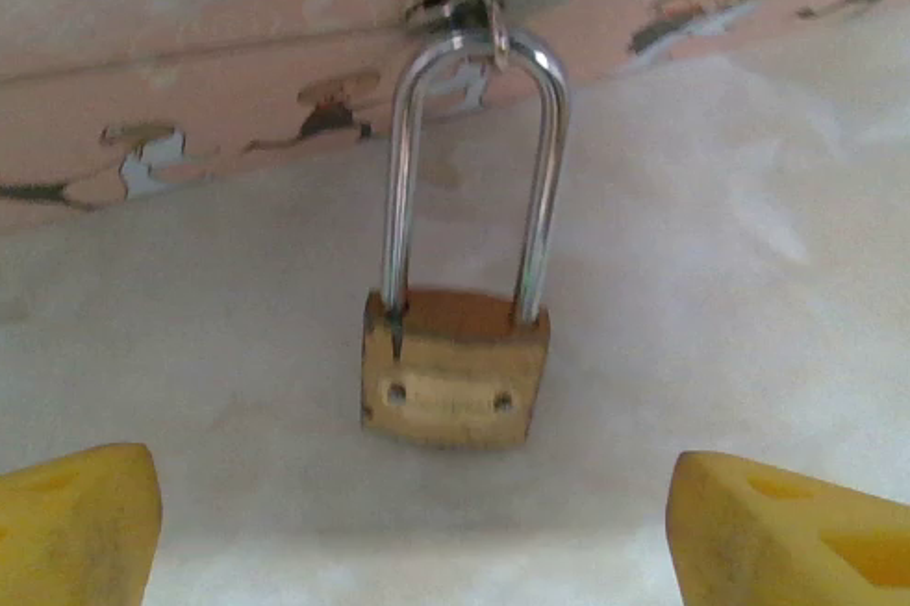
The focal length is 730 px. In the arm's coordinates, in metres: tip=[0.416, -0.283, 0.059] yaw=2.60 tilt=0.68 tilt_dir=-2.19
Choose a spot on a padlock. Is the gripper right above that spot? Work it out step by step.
Padlock: pixel (455, 366)
Spot straight below the gripper: (398, 455)
Offset right in the image: about 0.008 m
Offset up in the image: about 0.015 m
Image right, in the arm's axes = (cos(yaw), sin(yaw)) = (cos(2.60), sin(2.60)) = (-0.857, 0.516)
Image up, in the arm's axes = (-sin(yaw), cos(yaw)) = (-0.516, -0.857)
Move = offset right * image right + offset up * image up = 0.008 * (-0.857, 0.516) + 0.015 * (-0.516, -0.857) = (-0.015, -0.009) m
New position = tip + move = (0.416, -0.283) + (-0.015, -0.009) = (0.401, -0.292) m
Length of the move = sqrt((-0.015)^2 + (-0.009)^2) = 0.017 m
Lined up (within 0.02 m)? 0.017 < 0.02, so yes
